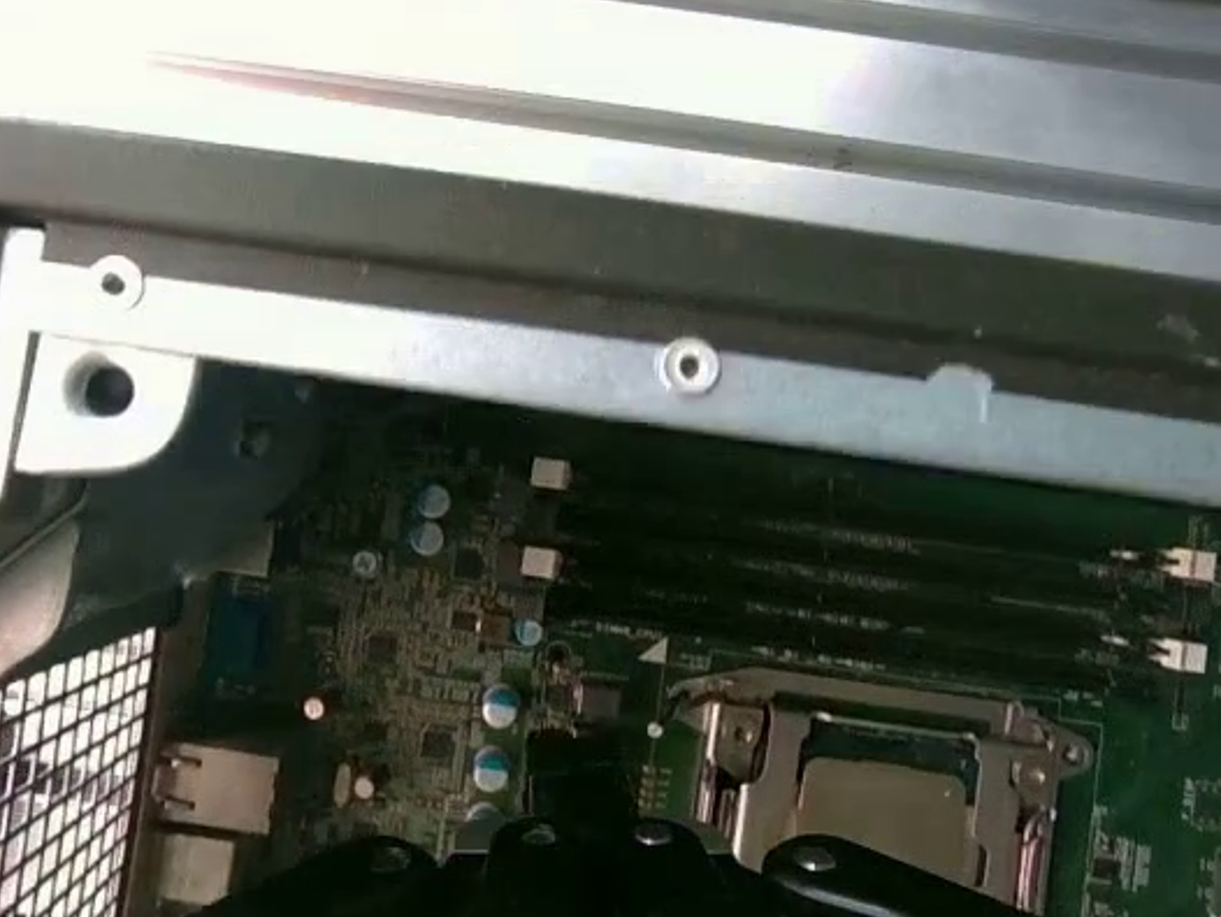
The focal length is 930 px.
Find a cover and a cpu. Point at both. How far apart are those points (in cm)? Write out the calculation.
Cover: at (732, 741), depth ≈ 21.5 cm
Cpu: at (885, 804), depth ≈ 21.2 cm
Difference across the image ≈ 3.8 cm
Depth difference = 21.5 - 21.2 = 0.3 cm
Distance = √(difference across the image² + depth difference²) = √(3.8² + 0.3²) = 3.8 cm
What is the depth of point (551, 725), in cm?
22.2
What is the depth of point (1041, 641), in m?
0.220
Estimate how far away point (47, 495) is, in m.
0.090
